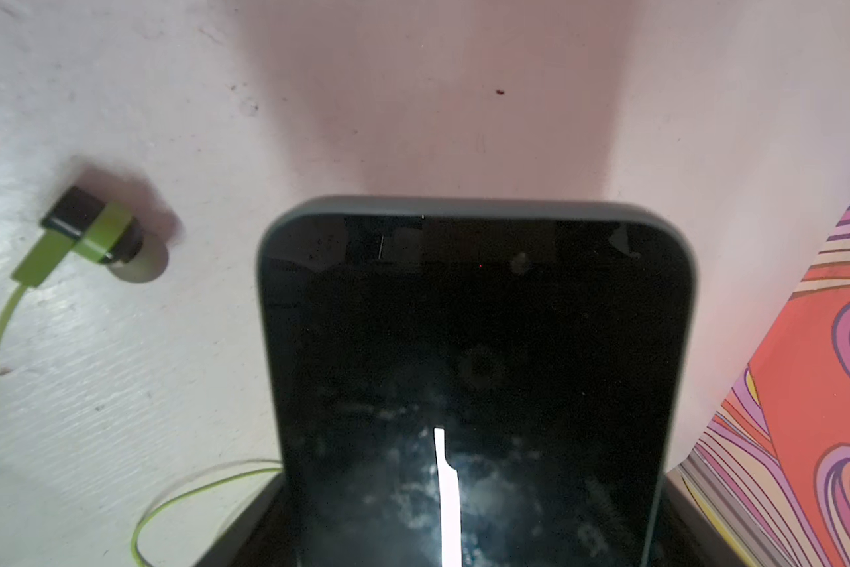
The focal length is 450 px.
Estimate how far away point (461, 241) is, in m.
0.07
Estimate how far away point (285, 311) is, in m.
0.08
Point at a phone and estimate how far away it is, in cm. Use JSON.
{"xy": [476, 333], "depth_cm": 7.5}
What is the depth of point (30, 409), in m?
0.12
